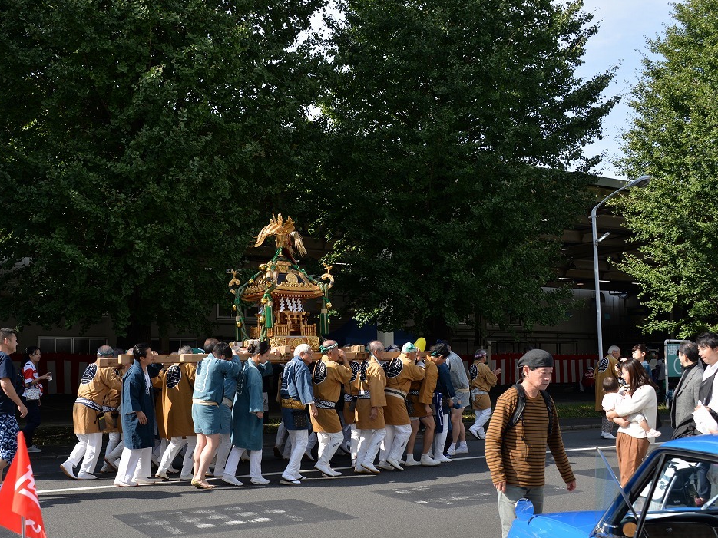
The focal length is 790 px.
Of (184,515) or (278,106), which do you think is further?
(278,106)

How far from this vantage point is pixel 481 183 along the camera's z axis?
21.4m

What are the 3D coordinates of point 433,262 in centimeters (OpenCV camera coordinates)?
(202, -19, 2175)

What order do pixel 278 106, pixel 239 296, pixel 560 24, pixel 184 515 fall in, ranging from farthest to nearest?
pixel 560 24
pixel 278 106
pixel 239 296
pixel 184 515

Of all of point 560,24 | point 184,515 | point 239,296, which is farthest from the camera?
point 560,24

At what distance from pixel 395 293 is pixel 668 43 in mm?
15987

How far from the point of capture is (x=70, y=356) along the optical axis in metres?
29.5

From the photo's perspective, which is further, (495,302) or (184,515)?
(495,302)

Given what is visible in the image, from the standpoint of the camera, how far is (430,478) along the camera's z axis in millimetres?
11886

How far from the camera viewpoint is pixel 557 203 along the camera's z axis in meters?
23.7

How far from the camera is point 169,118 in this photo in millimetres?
16293

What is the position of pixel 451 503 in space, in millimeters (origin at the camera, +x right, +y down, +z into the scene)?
(1159, 2932, 9931)

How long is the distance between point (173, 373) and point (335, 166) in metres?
12.1

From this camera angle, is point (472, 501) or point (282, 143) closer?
point (472, 501)

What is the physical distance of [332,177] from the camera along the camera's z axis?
2294 centimetres

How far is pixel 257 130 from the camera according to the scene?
19004 mm

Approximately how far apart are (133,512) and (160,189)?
8.45m

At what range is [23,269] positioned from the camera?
17617 mm

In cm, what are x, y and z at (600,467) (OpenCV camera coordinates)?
(138, 114, 460)

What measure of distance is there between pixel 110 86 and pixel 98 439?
891cm

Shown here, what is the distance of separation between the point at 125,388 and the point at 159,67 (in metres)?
8.18

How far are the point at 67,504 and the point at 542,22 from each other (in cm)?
2028

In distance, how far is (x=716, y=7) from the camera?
28461 millimetres
